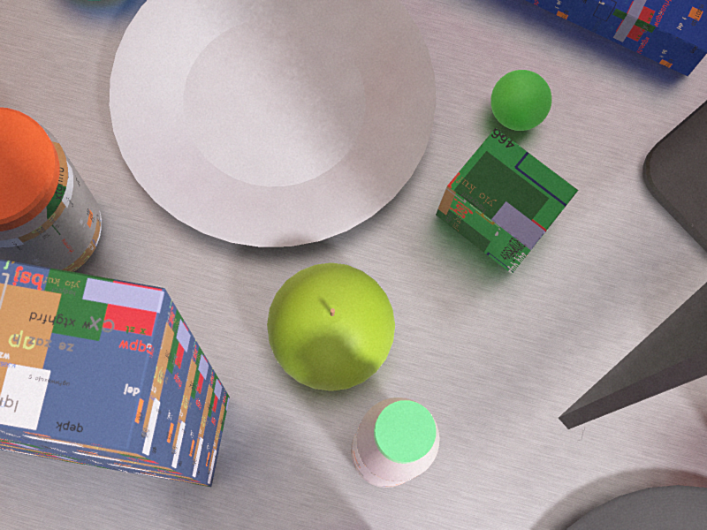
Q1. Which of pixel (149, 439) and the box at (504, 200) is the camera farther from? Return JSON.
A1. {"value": "box at (504, 200)"}

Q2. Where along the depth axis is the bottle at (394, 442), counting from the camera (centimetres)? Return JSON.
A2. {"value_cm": 49.9}

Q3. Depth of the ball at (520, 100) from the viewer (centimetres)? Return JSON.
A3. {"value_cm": 65.3}

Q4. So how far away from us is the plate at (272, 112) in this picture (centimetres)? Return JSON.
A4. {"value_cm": 68.0}

